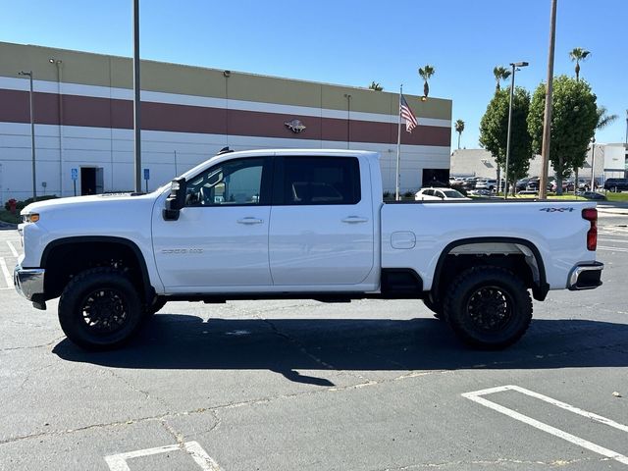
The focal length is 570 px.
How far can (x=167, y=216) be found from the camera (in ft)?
18.6

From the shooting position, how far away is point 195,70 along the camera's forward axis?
136 ft

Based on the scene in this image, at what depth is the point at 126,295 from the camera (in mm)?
5816

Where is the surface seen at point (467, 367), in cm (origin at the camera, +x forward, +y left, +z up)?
(550, -149, -128)

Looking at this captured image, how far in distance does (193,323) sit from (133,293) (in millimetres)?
1539

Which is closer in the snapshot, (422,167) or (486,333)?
(486,333)

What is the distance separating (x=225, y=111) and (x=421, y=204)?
3912cm

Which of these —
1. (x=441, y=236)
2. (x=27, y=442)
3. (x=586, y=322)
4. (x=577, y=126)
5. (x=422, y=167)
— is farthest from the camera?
(x=422, y=167)

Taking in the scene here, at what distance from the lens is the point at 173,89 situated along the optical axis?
1612 inches

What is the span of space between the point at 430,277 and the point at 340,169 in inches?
58.0

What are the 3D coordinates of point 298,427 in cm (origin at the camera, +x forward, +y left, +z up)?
(407, 11, -138)

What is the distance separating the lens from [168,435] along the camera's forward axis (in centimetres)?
392

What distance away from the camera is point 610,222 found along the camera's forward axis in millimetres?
28500

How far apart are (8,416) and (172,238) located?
2.16 meters

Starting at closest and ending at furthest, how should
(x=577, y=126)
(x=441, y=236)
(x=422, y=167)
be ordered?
(x=441, y=236) < (x=577, y=126) < (x=422, y=167)

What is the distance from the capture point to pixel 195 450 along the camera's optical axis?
3678 millimetres

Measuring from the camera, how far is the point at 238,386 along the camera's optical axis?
194 inches

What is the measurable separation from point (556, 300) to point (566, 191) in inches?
2408

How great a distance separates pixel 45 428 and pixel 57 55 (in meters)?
38.4

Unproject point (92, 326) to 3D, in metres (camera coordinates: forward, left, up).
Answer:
(5.84, 2.28, -0.94)

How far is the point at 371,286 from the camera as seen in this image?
594 centimetres

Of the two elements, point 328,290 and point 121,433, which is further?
point 328,290

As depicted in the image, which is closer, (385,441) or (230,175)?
(385,441)
